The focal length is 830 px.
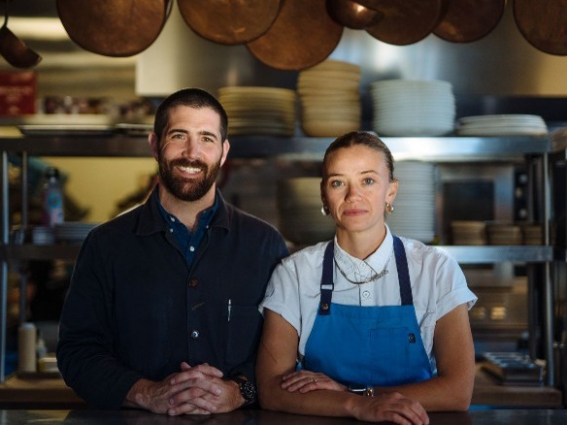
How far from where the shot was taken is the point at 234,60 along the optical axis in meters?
3.89

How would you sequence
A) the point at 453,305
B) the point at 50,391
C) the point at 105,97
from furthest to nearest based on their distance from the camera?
1. the point at 105,97
2. the point at 50,391
3. the point at 453,305

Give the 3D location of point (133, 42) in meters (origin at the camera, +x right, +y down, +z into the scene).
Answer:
(-0.38, -0.43, 2.10)

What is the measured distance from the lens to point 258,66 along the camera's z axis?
387cm

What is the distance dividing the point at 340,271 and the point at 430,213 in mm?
1245

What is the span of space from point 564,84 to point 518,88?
0.69ft

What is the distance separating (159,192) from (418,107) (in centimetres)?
136

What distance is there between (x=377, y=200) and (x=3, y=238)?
1.86 metres

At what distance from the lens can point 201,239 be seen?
2.26 m

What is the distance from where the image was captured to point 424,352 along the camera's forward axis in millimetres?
2087

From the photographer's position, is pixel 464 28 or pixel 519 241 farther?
pixel 519 241

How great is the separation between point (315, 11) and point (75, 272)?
3.22 feet

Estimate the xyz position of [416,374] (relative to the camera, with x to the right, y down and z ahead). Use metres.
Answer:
(0.33, 0.41, 2.08)

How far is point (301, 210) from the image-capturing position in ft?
10.7

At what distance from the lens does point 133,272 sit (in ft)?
7.34

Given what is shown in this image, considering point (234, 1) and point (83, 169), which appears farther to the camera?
point (83, 169)

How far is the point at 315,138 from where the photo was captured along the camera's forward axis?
332 cm

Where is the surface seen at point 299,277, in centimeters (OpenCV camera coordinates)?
(4, 17, 215)

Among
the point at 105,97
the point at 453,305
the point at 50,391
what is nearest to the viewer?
the point at 453,305

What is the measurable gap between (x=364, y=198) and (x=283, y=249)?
37 cm

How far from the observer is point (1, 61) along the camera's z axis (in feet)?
17.8

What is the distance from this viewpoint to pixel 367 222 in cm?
209

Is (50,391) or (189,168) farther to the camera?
(50,391)
